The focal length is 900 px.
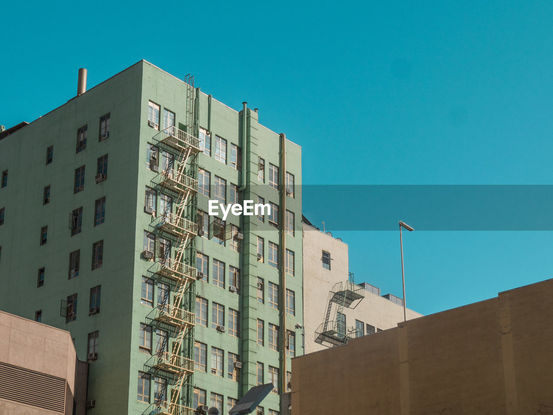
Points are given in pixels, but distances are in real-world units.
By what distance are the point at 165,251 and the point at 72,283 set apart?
8146 millimetres

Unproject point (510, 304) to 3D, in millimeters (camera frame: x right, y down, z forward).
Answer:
(12255, 5104, 47219)

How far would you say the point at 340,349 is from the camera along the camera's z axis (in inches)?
2205

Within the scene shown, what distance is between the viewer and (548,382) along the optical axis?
4469cm

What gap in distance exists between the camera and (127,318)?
70.3 m

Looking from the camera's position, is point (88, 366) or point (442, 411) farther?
point (88, 366)

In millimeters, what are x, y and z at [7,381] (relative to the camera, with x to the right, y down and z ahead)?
(-16756, 10852, 56250)

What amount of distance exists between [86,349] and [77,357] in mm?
1611

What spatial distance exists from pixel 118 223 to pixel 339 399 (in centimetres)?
2798

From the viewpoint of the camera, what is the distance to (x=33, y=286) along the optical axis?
78062mm

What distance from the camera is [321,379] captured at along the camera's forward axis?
56219 mm

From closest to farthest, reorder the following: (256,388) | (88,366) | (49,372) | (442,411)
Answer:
(256,388), (442,411), (49,372), (88,366)

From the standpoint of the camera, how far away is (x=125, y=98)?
78.6 metres

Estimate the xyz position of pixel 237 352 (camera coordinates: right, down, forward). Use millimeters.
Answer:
(-3365, 12651, 78438)

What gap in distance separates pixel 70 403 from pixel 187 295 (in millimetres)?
15511

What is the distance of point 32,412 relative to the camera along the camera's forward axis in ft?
188

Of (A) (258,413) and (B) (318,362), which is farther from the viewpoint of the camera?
(A) (258,413)

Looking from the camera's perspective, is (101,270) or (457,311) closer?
(457,311)

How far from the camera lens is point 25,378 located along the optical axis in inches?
2271

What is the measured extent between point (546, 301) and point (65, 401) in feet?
108

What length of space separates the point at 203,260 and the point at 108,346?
12124 millimetres

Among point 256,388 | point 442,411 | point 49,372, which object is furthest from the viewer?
point 49,372

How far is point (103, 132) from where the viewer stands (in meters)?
79.3
